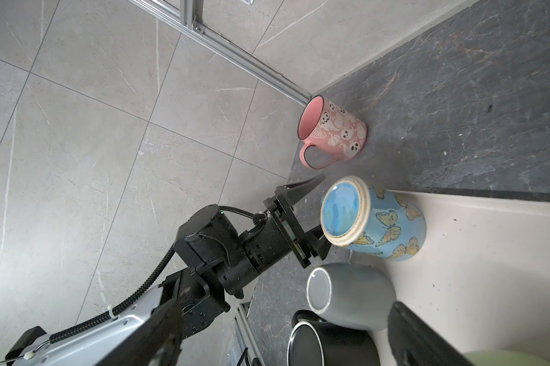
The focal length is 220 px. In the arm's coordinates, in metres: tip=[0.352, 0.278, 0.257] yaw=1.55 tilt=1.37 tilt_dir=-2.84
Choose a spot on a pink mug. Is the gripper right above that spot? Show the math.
Pink mug: pixel (330, 129)
Spot straight below the gripper: (513, 350)
Offset right in the picture ~ -0.065 m
Offset up in the picture ~ 0.316 m
Picture right, in the arm's axes = (cos(yaw), sin(yaw)) = (cos(1.55), sin(1.55)) = (0.021, 1.000)
Picture up, in the arm's axes = (-sin(yaw), cos(yaw)) = (-1.000, 0.021)
Move = offset right * picture right + offset up * picture up = -0.065 * (0.021, 1.000) + 0.316 * (-1.000, 0.021) = (-0.317, -0.058) m
Target = tip + move = (0.352, 0.278) + (-0.317, -0.058) = (0.035, 0.220) m
Distance to move = sqrt((-0.317)**2 + (-0.058)**2) = 0.322 m
Lined up (within 0.02 m)? 0.322 >= 0.02, so no
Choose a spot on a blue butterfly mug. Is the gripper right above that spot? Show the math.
Blue butterfly mug: pixel (371, 222)
Spot straight below the gripper: (513, 350)
Offset right in the picture ~ -0.038 m
Offset up in the picture ~ 0.110 m
Picture right, in the arm's axes = (cos(yaw), sin(yaw)) = (cos(1.55), sin(1.55)) = (0.021, 1.000)
Picture up, in the arm's axes = (-sin(yaw), cos(yaw)) = (-1.000, 0.021)
Move = offset right * picture right + offset up * picture up = -0.038 * (0.021, 1.000) + 0.110 * (-1.000, 0.021) = (-0.111, -0.036) m
Target = tip + move = (0.352, 0.278) + (-0.111, -0.036) = (0.241, 0.242) m
Distance to move = sqrt((-0.111)**2 + (-0.036)**2) = 0.117 m
Lined up (within 0.02 m)? 0.117 >= 0.02, so no
